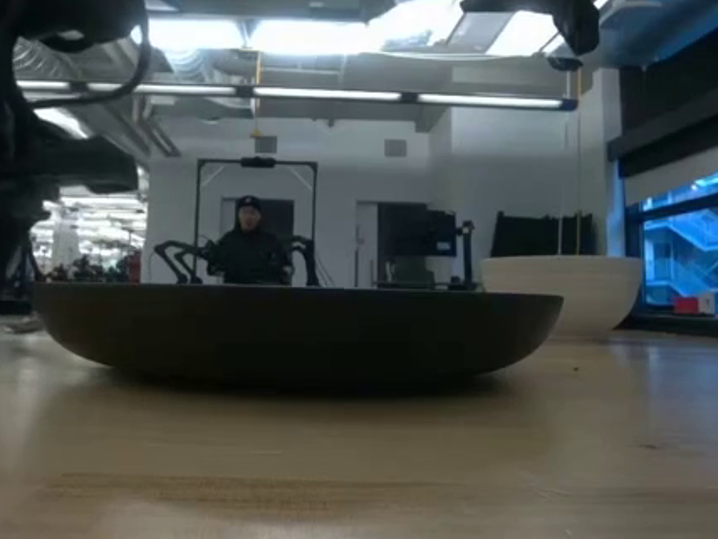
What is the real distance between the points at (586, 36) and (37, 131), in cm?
41.0
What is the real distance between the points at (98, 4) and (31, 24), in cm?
4.0
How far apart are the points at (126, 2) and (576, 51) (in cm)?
35.1
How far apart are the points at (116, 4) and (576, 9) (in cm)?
36.1
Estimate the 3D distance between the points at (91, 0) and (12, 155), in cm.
9.8
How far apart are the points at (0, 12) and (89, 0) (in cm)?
4.9
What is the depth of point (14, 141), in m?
0.306
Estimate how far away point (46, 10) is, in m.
0.268
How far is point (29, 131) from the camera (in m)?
0.320
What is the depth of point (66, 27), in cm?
28.2
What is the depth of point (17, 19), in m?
0.273
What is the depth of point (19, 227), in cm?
30.9
